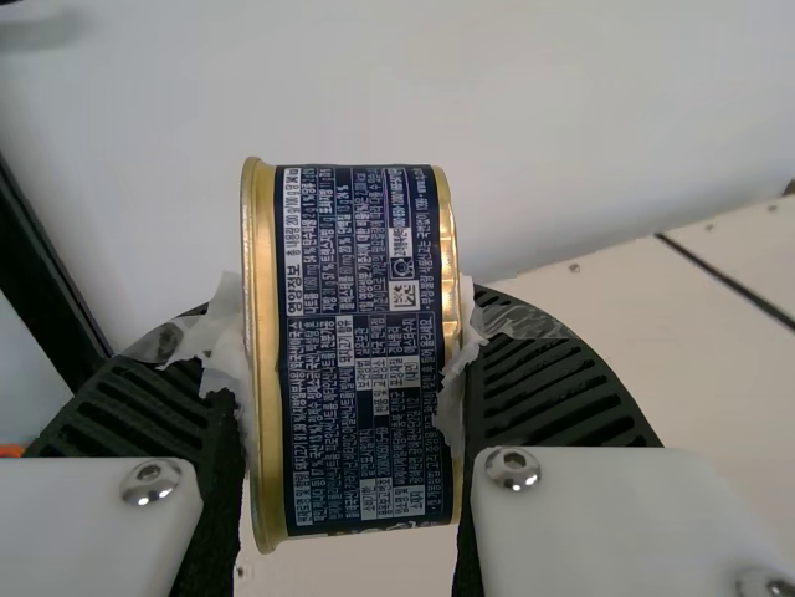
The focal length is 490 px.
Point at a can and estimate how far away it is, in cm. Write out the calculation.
Position in the image: (352, 307)
Opposite edges: (348, 167), (359, 532)
Apparent span = sqrt((359 - 348)**2 + (532 - 167)**2) = 365 px
Real span ~ 7.8 cm
Distance from the camera = focal length * real span / apparent span = 490 * 7.8 / 365 = 10.5 cm
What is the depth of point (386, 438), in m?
0.10
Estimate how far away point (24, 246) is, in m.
0.39
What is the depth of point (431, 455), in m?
0.10
